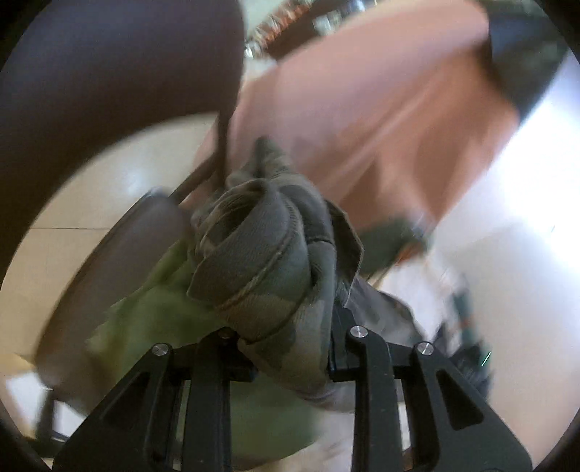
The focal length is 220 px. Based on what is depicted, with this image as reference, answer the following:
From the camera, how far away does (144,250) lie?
0.26 meters

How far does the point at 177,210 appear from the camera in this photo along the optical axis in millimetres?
330

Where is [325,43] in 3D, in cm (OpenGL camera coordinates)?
(6.1, 34.3, -29.1)

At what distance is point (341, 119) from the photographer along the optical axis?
1.297 feet

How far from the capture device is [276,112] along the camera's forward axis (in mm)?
377

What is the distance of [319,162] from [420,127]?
262 mm

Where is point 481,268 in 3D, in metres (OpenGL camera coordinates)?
(1.687, -0.310, -1.425)

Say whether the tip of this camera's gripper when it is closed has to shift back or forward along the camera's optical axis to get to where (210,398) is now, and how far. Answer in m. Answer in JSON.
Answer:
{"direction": "back", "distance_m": 0.083}

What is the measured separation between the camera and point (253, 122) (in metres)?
0.39

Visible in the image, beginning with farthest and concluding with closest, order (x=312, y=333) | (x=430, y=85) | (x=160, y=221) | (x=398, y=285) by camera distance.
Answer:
(x=398, y=285) → (x=430, y=85) → (x=160, y=221) → (x=312, y=333)

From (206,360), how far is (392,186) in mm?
465

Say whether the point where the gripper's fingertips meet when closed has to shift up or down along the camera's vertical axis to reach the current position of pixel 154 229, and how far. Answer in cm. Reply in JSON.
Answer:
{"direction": "up", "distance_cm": 4.0}

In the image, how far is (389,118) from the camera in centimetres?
40.7

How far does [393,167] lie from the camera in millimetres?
457

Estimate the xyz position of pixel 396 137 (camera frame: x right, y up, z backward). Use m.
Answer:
(0.237, 0.216, -0.431)

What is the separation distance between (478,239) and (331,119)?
2093mm

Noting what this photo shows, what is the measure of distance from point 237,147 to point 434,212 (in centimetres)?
44.0

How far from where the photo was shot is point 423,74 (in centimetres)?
32.5

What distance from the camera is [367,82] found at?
0.33m

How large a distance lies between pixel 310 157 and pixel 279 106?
0.13m

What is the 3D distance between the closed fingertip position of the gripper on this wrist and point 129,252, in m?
0.25

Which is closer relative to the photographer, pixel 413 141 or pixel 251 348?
pixel 251 348

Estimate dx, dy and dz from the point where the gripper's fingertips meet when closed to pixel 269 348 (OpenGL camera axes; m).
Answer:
(-0.008, -0.007, 0.057)

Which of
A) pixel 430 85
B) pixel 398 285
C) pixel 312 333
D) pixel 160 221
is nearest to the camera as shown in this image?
pixel 312 333

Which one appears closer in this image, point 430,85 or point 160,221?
point 160,221

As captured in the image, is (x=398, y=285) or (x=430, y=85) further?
(x=398, y=285)

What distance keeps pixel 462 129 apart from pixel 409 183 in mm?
204
